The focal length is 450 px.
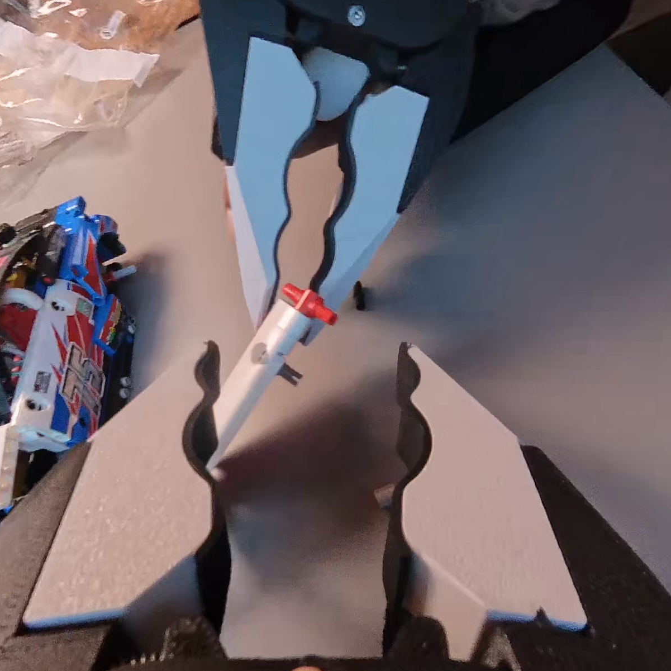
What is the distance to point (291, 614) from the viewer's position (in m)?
0.154

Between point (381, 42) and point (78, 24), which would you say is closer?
point (381, 42)

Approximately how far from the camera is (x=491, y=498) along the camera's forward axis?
7.9 cm

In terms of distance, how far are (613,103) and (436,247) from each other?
0.123m

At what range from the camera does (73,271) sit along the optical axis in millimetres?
256

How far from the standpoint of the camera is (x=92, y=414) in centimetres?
22.5

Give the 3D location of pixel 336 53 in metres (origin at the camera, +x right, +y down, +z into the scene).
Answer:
(-0.001, -0.105, 0.186)

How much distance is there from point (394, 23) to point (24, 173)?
478 mm

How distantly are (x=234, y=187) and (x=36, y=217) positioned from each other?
214 mm

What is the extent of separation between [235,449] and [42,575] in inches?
5.75

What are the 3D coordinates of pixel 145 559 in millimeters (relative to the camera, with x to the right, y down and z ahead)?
(-29, 35, 64)

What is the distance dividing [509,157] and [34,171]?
472 mm

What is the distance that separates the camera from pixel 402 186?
0.182m

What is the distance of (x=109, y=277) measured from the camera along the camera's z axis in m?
0.290

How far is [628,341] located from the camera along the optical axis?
0.595 ft

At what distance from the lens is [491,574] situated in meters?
0.065

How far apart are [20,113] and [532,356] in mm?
489

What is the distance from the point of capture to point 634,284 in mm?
196

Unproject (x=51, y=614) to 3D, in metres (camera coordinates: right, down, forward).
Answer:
(-0.039, 0.038, 0.055)
